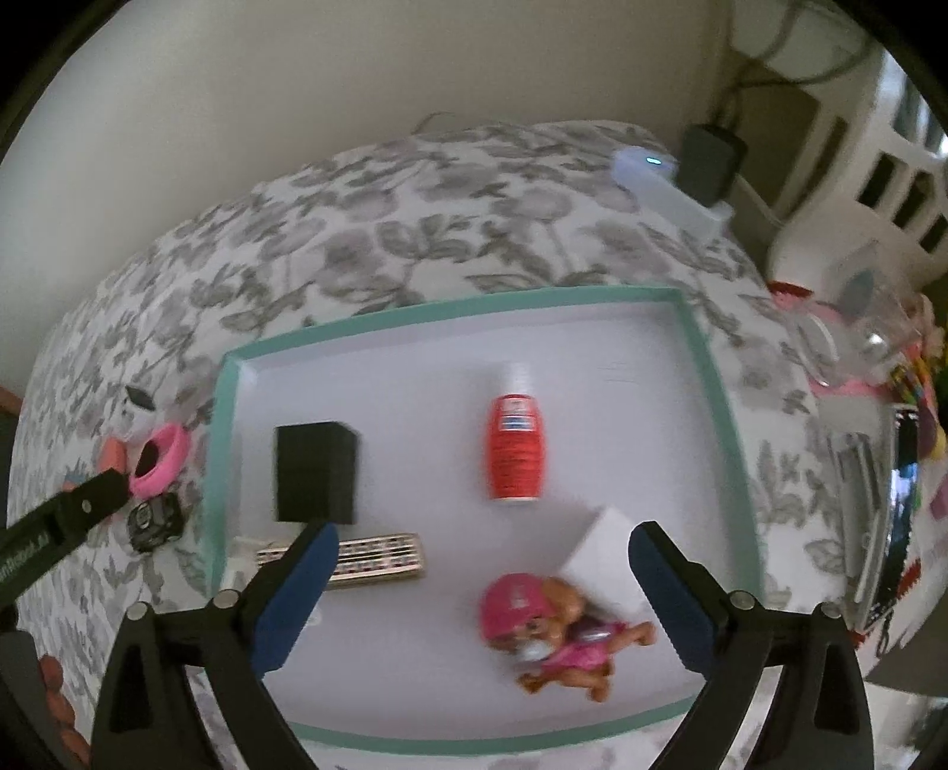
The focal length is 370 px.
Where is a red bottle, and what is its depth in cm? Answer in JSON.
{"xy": [513, 446], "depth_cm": 17.0}
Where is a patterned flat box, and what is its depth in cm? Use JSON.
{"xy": [379, 560], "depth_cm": 15.2}
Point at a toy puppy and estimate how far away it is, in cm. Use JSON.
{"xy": [547, 628], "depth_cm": 12.9}
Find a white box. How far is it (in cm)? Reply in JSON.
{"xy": [604, 557], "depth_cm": 14.2}
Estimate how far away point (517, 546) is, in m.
0.172
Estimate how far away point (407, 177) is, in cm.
28.4
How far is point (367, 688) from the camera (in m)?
0.149
